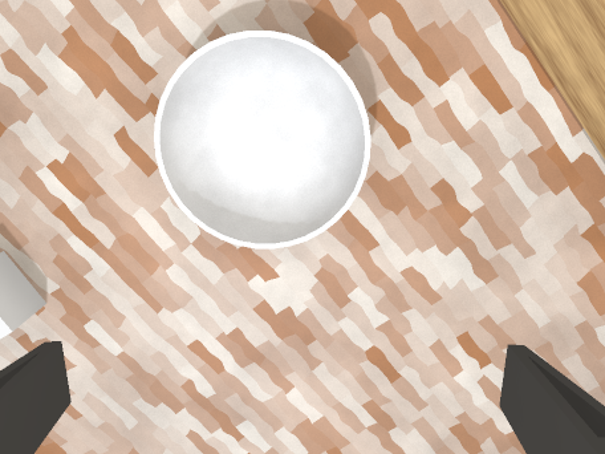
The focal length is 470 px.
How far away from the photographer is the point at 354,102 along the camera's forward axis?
9.24 inches

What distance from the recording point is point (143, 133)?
0.27 meters

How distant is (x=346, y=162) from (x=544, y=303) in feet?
0.52

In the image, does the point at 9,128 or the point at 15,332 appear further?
the point at 15,332

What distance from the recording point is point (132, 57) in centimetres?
25.9

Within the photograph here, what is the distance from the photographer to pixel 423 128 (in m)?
0.27

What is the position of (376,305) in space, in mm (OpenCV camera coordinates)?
(47, 50, 300)

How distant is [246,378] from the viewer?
32.0cm

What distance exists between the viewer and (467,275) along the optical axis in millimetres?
291

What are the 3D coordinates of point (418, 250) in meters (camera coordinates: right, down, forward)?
(0.071, 0.014, 0.287)

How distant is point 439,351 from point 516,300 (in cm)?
5.8

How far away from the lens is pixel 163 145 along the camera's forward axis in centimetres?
24.5

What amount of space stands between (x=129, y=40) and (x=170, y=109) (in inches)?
2.02

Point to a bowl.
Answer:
[262, 140]

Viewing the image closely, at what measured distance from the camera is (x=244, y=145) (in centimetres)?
26.7

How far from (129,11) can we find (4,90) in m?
0.09
